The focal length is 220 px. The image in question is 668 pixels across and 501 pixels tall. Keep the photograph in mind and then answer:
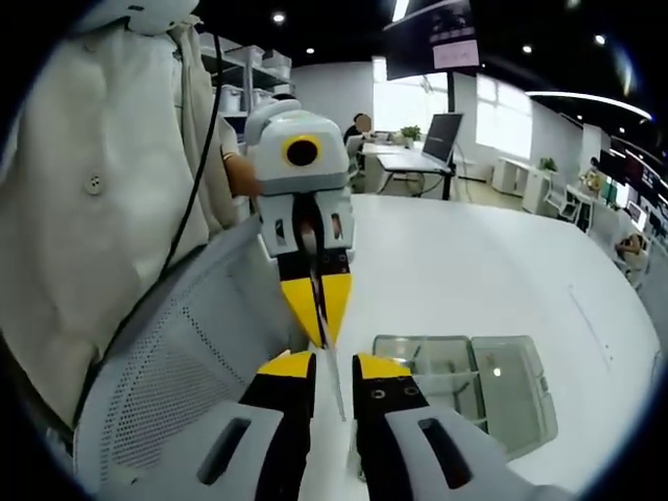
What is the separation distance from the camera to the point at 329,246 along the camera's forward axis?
0.537 ft

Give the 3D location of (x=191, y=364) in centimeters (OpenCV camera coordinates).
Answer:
(-13.5, 10.3, 15.7)

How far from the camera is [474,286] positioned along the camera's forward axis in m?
0.349

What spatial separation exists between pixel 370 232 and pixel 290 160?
15.98 inches

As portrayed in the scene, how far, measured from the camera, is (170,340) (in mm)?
148

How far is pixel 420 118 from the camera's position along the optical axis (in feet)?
11.896

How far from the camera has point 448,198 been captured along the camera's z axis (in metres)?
0.921

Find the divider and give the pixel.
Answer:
(337, 390)

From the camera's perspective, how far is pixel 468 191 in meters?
3.202

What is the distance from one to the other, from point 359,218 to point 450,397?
497 millimetres

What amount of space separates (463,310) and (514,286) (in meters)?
0.157

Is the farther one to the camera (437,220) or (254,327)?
(437,220)

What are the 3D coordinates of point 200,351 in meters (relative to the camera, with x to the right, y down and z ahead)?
(-0.131, 0.094, 0.173)

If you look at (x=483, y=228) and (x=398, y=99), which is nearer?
(x=483, y=228)

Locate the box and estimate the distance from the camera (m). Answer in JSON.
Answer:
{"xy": [460, 382], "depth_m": 0.181}

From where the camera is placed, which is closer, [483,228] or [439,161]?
[483,228]

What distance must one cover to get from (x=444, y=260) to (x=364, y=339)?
0.259 m

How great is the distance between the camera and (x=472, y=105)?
314.6 centimetres

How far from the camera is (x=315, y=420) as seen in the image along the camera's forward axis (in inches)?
7.42
